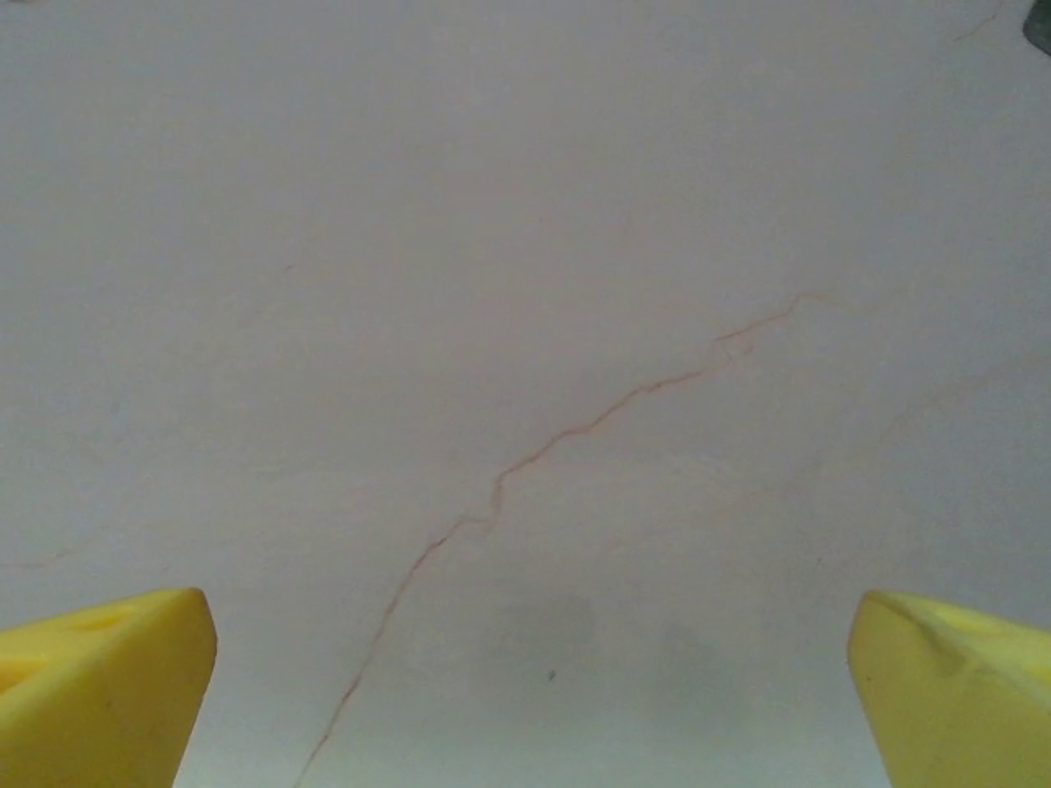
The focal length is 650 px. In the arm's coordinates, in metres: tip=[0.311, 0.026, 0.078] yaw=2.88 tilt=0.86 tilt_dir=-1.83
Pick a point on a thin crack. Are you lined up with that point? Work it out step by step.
Thin crack: pixel (559, 442)
Going straight down, the gripper lands at: (530, 638)
Error right in the image ≈ 0.006 m
Error up in the image ≈ 0.049 m
Image right, in the arm's axes = (cos(yaw), sin(yaw)) = (cos(2.88), sin(2.88)) = (-0.966, 0.259)
Image up, in the arm's axes = (-sin(yaw), cos(yaw)) = (-0.259, -0.966)
Move = error right × image right + error up × image up = 0.006 × (-0.966, 0.259) + 0.049 × (-0.259, -0.966) = (-0.018, -0.046) m
Target = tip + move = (0.311, 0.026) + (-0.018, -0.046) = (0.293, -0.020) m
Distance to move = √((-0.018)² + (-0.046)²) = 0.049 m
Lined up (within 0.02 m)? 0.049 ≥ 0.02, so no
